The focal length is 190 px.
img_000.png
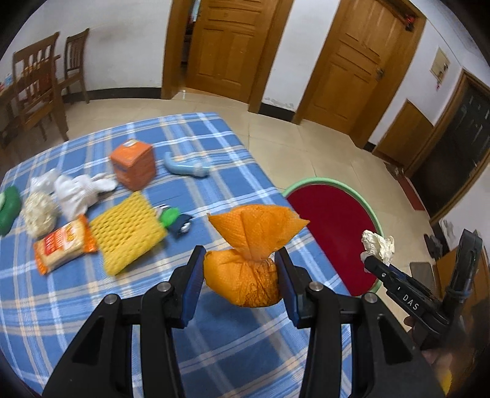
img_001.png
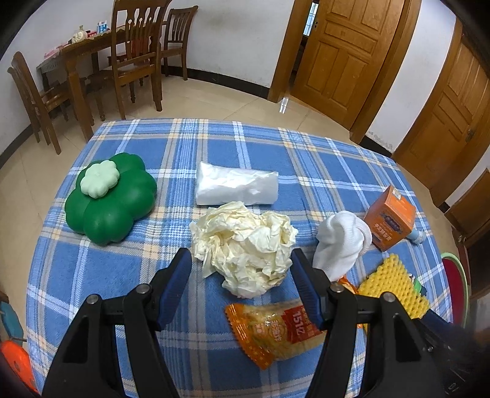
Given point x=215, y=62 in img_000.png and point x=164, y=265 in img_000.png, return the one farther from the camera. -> point x=215, y=62 in img_000.png
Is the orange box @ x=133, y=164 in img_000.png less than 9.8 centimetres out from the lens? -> nope
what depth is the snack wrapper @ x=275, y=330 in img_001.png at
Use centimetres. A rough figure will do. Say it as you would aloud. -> ten centimetres
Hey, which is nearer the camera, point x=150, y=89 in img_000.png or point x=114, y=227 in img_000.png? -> point x=114, y=227 in img_000.png
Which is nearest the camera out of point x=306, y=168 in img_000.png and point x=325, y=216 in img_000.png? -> point x=325, y=216 in img_000.png
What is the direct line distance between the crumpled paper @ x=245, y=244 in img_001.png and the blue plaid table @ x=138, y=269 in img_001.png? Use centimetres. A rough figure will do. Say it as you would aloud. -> nine centimetres
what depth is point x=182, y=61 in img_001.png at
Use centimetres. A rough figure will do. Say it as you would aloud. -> one hundred fifty-two centimetres
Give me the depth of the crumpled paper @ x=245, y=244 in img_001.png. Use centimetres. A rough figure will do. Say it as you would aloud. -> ten centimetres
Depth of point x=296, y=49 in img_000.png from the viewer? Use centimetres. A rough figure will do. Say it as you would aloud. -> one hundred seventeen centimetres
